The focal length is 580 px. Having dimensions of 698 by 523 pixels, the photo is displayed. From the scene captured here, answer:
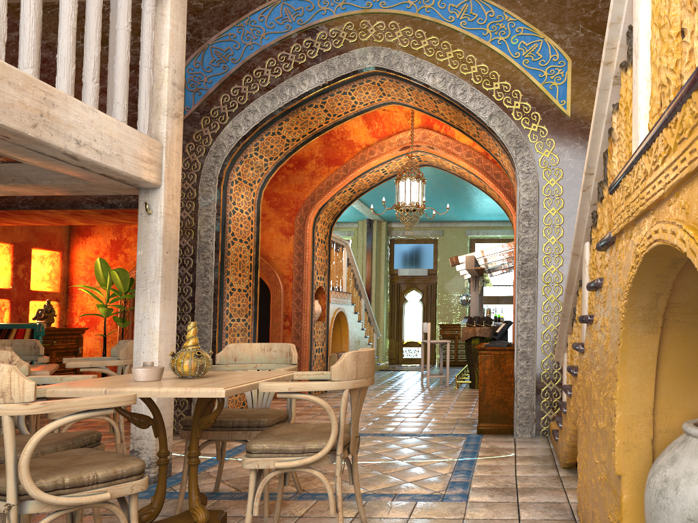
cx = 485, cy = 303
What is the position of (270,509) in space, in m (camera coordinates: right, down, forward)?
(-1.54, 1.47, 4.15)

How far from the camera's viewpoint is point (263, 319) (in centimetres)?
1102

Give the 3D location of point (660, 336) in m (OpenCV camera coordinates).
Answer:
(0.71, 0.14, 2.40)

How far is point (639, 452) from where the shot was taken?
2.49m

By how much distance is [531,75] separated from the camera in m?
6.91

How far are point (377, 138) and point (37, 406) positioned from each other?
840 centimetres

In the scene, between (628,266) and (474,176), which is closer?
(628,266)

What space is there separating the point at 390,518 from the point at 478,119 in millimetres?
4744

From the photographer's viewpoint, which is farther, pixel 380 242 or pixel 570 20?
pixel 380 242

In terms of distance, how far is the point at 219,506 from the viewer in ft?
13.8

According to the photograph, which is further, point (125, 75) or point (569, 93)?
point (569, 93)

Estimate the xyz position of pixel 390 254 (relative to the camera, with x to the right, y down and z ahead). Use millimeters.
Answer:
(-3089, -1523, 18129)

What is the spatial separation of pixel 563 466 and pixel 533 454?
0.62m

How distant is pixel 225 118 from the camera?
705cm

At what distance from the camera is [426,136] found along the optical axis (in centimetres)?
1003

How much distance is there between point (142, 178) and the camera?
462 centimetres

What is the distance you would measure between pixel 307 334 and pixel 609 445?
8244 millimetres

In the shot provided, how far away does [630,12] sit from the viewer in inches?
108

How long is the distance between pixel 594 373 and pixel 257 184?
6.28 m

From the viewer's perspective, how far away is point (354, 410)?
345 cm

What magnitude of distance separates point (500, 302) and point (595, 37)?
11480 millimetres

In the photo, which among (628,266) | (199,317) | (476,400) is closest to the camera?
(628,266)

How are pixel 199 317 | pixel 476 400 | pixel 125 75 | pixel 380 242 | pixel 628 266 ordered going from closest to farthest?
pixel 628 266, pixel 125 75, pixel 199 317, pixel 476 400, pixel 380 242
